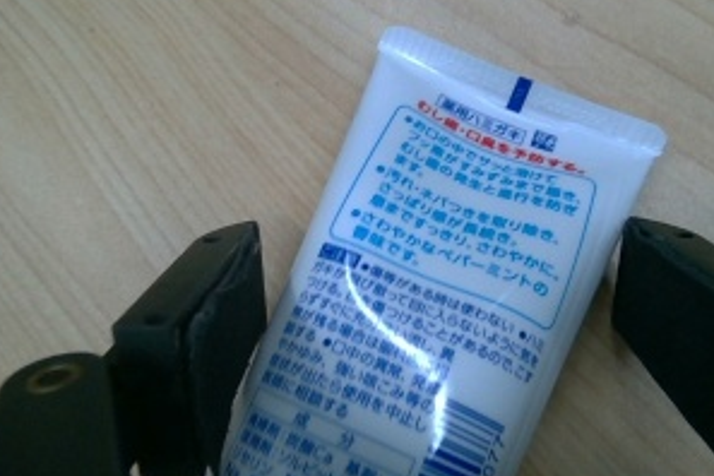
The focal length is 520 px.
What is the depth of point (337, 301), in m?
0.097
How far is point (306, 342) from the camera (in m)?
0.089
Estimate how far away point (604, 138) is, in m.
0.105
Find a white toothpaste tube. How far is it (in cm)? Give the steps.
Pixel: (491, 171)
Edges: (297, 258), (560, 363)
Apparent size = sqrt((560 - 297)^2 + (363 - 258)^2) = 283 px
Actual size: about 5.3 cm
Depth = focal length * actual size / apparent size = 520 * 5.3 / 283 = 9.7 cm
